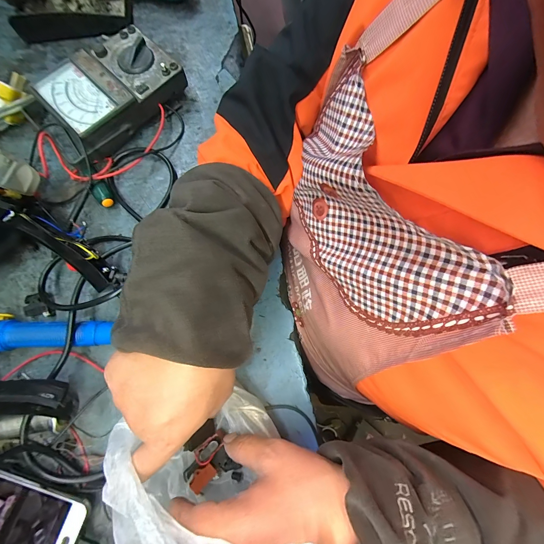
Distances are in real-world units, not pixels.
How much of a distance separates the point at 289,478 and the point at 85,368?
0.855 ft

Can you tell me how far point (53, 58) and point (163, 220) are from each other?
43.7cm

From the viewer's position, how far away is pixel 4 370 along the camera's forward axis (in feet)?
1.041

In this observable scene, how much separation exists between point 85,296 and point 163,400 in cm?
21.4

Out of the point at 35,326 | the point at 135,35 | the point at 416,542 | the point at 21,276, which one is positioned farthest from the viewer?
the point at 135,35

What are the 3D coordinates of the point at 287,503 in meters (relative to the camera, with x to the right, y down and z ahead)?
(0.011, 0.162, 0.191)

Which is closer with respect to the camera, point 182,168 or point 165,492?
point 165,492

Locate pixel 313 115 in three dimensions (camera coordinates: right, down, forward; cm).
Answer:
(3.9, -14.7, 25.7)

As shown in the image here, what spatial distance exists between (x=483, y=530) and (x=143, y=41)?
609 millimetres

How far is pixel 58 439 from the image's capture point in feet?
0.967

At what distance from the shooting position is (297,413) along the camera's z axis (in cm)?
30.7

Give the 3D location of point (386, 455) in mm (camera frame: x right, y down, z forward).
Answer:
(90, 144, 215)

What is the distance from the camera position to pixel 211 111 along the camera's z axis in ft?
1.299

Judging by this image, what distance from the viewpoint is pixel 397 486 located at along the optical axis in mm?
191

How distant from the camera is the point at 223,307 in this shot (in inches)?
7.77

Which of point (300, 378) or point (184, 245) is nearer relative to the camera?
point (184, 245)

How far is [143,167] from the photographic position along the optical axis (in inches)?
14.67

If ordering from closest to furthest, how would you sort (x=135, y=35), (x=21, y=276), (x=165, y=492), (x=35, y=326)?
(x=165, y=492), (x=35, y=326), (x=21, y=276), (x=135, y=35)

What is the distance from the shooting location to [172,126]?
0.387m

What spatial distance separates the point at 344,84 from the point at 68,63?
0.374 metres

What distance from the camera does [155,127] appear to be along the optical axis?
0.389m

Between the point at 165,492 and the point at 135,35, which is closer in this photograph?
the point at 165,492

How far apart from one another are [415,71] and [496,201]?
0.315 ft
